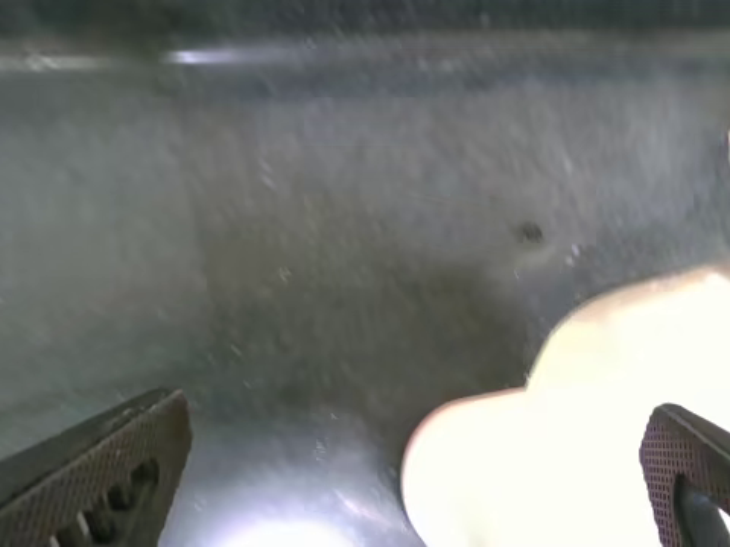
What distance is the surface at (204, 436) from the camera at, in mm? 170 mm
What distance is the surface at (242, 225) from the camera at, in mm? 191 mm
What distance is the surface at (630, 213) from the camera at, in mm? 260 mm
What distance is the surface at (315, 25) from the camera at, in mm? 200 mm
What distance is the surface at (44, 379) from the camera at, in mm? 160 mm
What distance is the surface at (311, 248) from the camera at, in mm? 198 mm
